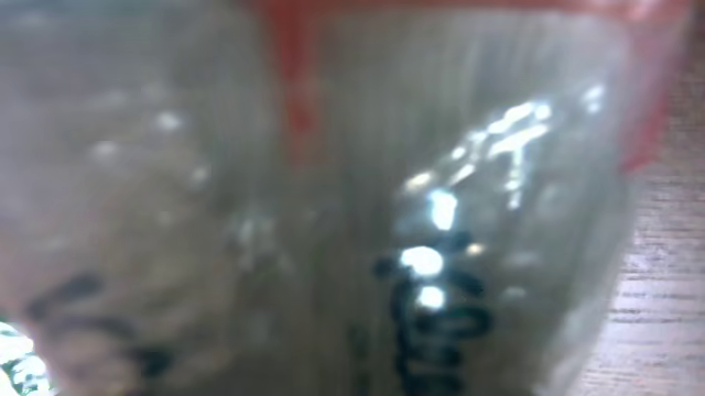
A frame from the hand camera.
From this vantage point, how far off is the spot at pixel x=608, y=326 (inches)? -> Around 4.6 in.
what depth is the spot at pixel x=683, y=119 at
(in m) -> Around 0.088 m.
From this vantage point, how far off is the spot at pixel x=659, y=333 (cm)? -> Around 11.7 cm.
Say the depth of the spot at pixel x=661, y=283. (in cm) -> Around 10.9 cm.
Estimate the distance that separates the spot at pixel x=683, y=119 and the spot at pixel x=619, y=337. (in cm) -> Around 7.3 cm.
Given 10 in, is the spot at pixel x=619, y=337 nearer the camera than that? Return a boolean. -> True
